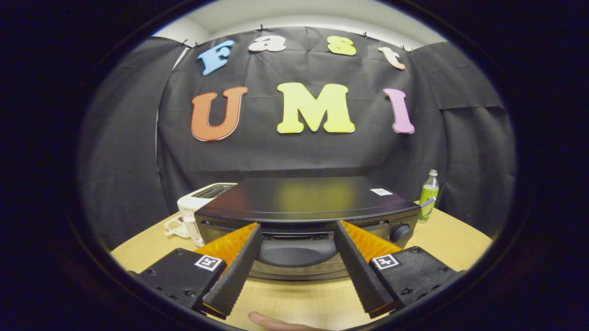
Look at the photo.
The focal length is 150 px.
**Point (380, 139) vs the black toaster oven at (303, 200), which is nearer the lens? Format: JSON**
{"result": "black toaster oven at (303, 200)"}

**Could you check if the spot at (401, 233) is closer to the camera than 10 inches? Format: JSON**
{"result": true}

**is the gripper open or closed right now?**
it's open

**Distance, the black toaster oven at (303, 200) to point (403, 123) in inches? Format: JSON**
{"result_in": 30.3}

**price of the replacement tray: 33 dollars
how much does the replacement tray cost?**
33 dollars

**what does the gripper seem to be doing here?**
it seems to be reaching toward the front of the black boxy appliance, maybe to use its handle.

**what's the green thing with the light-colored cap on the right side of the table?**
it's a drink bottle.

